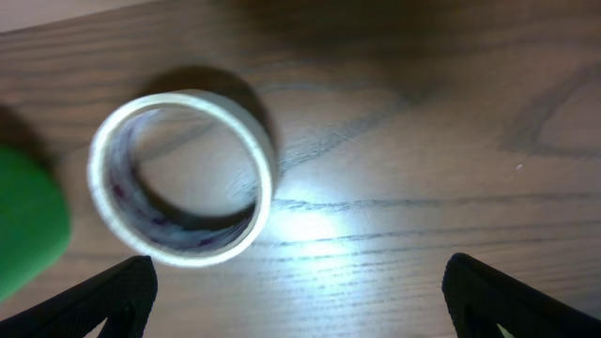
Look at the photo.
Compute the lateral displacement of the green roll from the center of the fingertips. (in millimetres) 143 mm left
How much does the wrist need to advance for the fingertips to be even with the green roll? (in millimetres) 65 mm
